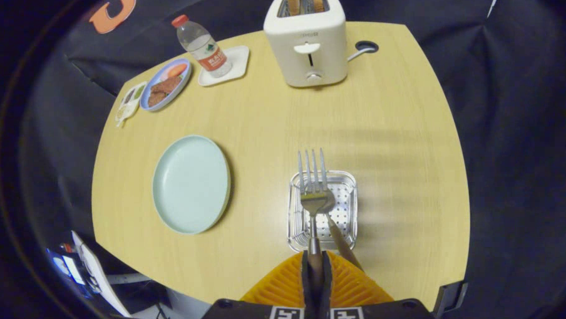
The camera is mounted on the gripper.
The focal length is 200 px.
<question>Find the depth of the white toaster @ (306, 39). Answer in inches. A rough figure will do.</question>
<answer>9 inches</answer>
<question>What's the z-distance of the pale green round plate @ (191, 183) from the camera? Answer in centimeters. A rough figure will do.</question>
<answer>38 centimeters</answer>
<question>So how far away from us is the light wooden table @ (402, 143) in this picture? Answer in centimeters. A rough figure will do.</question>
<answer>30 centimeters</answer>
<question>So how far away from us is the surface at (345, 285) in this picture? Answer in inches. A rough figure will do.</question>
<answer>3 inches</answer>
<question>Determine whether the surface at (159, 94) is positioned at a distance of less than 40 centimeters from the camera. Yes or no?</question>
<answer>no</answer>
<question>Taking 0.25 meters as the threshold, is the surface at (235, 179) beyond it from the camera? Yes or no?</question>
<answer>yes</answer>
